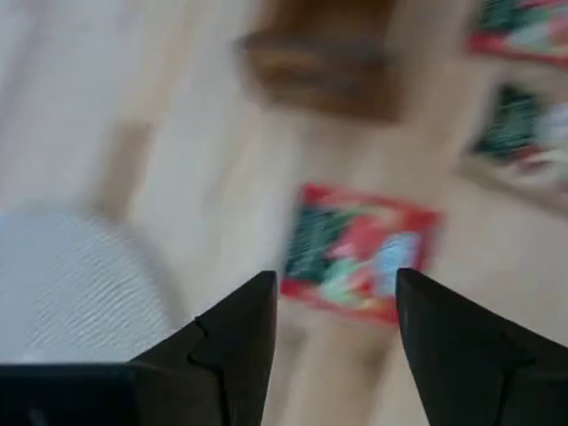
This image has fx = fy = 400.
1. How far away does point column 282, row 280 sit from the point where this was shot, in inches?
8.7 inches
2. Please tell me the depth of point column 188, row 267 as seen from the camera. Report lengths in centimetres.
23.7 centimetres
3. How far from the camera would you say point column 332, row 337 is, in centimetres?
21.1 centimetres
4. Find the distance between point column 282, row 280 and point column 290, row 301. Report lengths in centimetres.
1.2 centimetres
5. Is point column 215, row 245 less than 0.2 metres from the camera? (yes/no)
No
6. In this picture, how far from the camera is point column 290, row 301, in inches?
8.6 inches
